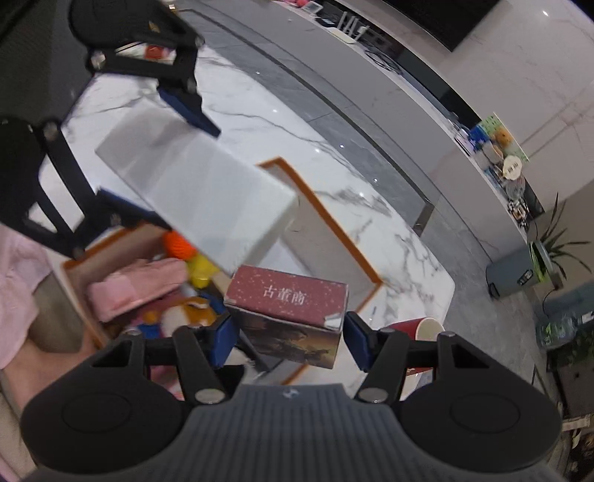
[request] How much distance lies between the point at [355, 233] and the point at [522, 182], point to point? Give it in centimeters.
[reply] 156 cm.
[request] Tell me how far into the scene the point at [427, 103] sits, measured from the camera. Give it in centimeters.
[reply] 139 cm.
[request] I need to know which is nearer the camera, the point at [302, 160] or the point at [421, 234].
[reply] The point at [302, 160].
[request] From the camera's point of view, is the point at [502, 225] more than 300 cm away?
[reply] No.
